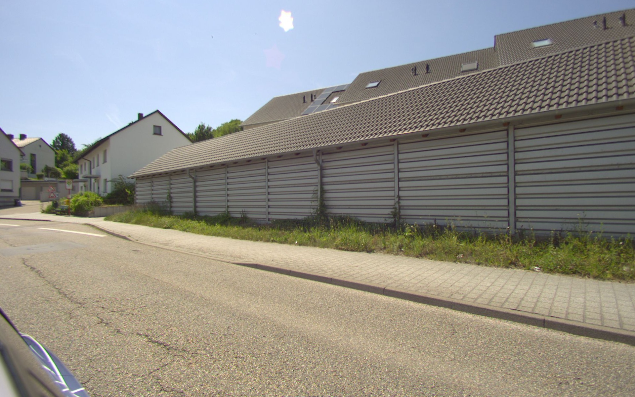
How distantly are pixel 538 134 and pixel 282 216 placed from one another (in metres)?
8.08

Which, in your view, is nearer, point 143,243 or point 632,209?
point 632,209

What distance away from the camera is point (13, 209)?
4198 cm

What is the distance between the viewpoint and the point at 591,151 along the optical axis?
6.39 metres

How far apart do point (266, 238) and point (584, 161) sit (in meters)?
8.23

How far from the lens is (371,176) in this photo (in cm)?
961

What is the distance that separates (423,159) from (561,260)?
3833 mm

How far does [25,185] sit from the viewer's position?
180 ft

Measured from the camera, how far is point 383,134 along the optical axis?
9123mm

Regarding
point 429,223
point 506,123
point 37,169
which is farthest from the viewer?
point 37,169

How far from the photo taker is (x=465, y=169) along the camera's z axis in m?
7.89

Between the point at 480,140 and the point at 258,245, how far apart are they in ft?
21.7

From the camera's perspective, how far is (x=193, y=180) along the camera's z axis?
1634cm

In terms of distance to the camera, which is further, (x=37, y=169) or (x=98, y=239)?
(x=37, y=169)

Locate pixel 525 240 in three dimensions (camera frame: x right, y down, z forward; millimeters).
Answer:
(4328, 842, 6712)

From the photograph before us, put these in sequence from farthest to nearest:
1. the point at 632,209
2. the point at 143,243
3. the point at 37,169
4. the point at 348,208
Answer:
the point at 37,169 > the point at 143,243 > the point at 348,208 > the point at 632,209

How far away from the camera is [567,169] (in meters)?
6.67

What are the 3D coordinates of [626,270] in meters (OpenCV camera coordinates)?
(4.87, 1.10, 5.11)

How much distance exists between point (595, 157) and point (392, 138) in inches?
165

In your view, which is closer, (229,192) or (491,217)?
(491,217)

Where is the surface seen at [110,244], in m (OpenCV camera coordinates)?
(-6.87, 1.56, 11.21)

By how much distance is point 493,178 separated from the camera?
24.6 ft

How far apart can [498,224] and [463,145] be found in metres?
1.96
